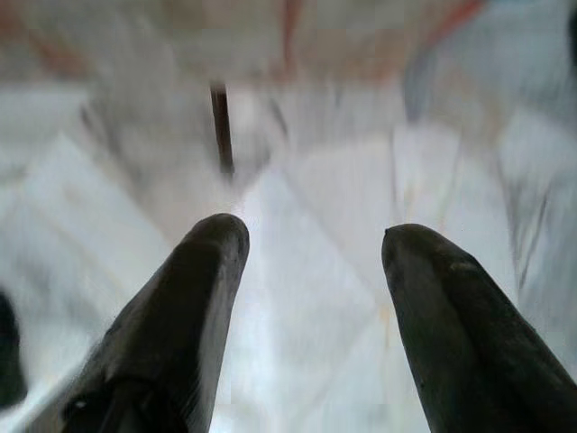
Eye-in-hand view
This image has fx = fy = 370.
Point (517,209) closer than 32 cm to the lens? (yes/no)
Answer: No.
